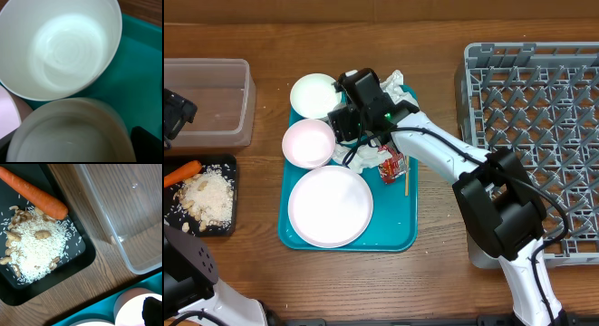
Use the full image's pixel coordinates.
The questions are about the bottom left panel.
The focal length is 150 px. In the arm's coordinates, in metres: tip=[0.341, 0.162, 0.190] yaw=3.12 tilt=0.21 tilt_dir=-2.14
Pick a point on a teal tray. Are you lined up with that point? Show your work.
Teal tray: at (108, 304)
Where the gripper would land: (59, 238)
Error right in the picture ≈ 0.105 m
Error up in the picture ≈ -0.149 m
Picture right, in the arm's axes = (cos(yaw), sin(yaw)) = (cos(3.12), sin(3.12)) = (-1.000, 0.022)
Picture up, in the arm's axes = (-sin(yaw), cos(yaw)) = (-0.022, -1.000)
Move = error right * picture right + error up * picture up = 0.105 * (-1.000, 0.022) + (-0.149) * (-0.022, -1.000) = (-0.102, 0.151) m
Target = tip + move = (0.341, 0.162) + (-0.102, 0.151) = (0.239, 0.313) m
Distance to move = sqrt((-0.102)^2 + 0.151^2) = 0.182 m
Lined up (within 0.02 m)? 0.182 >= 0.02, so no
